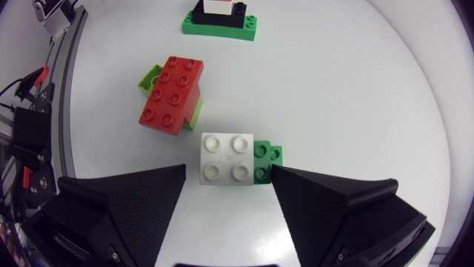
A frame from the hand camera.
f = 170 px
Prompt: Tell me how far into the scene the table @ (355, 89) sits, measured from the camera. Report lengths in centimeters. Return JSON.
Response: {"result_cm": 18.8}

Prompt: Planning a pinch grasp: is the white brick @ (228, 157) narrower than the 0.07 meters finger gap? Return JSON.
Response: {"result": true}

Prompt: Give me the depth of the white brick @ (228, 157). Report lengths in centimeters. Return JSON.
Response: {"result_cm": 9.9}

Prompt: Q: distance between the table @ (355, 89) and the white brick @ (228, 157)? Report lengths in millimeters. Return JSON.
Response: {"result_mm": 212}

